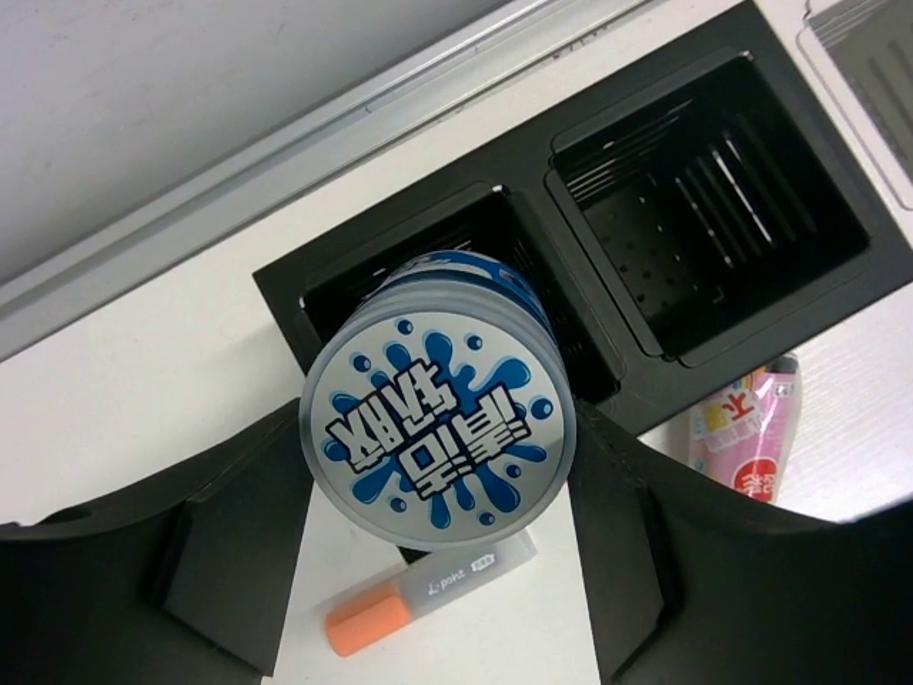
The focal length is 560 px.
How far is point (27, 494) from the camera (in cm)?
31.0
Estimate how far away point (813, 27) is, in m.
0.307
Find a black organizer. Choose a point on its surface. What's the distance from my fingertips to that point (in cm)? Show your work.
Where the fingertips would meet: pixel (436, 413), depth ≈ 14.9 cm
Black organizer: pixel (689, 214), depth ≈ 26.3 cm
Forward = object depth - fingertip depth = 26.3 - 14.9 = 11.4 cm
Right of the fingertips ≈ 11.4 cm
Down from the fingertips ≈ -7.9 cm
Total distance = √(forward² + right² + down²) = √(11.4² + 11.4² + (-7.9)²) = 18.0 cm
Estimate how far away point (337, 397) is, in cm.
12.6
